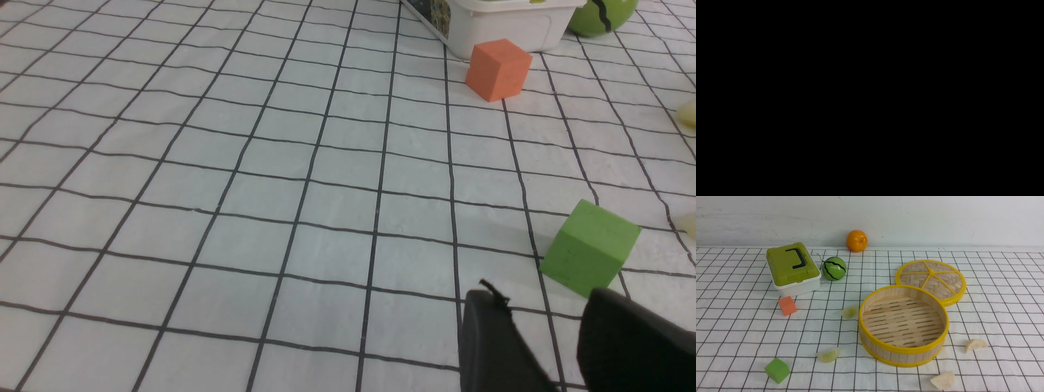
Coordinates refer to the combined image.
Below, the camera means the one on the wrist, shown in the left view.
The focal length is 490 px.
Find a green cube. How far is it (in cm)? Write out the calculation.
Location: (589, 247)
Endpoints: (569, 287), (610, 213)
Size in the image = sqrt((610 - 569)**2 + (287 - 213)**2) = 85 px
Actual size ~ 4.7 cm
Depth = focal length * actual size / size in the image = 490 * 4.7 / 85 = 27.1 cm
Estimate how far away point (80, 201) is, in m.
0.28
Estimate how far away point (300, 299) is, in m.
0.25
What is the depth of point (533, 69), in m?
0.46
